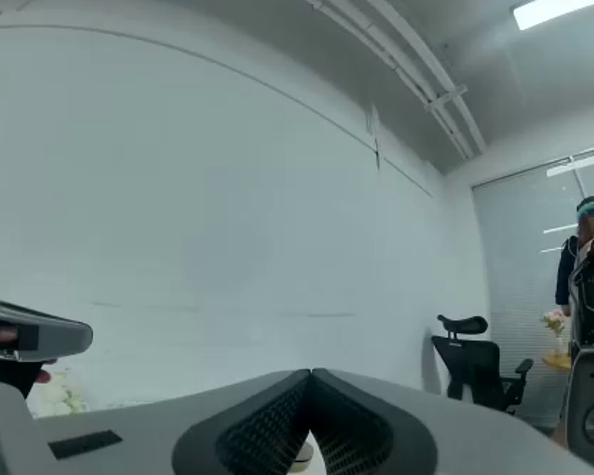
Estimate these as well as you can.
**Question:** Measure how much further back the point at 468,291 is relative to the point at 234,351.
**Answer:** 1117 mm.

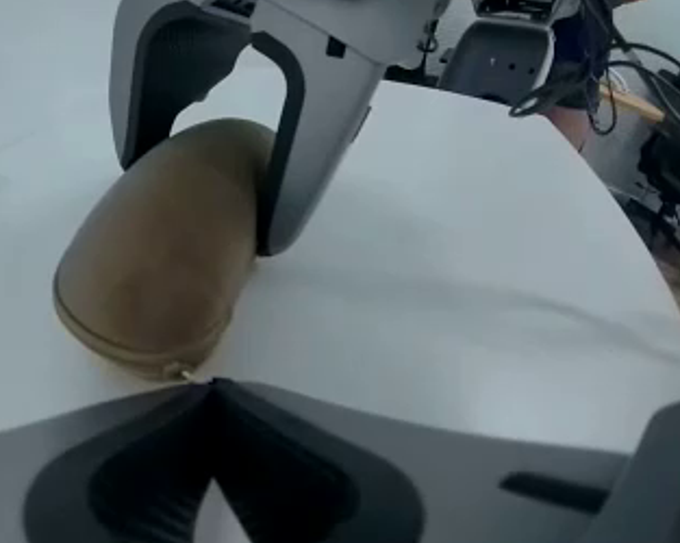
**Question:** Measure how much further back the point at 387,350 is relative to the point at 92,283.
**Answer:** 69 mm.

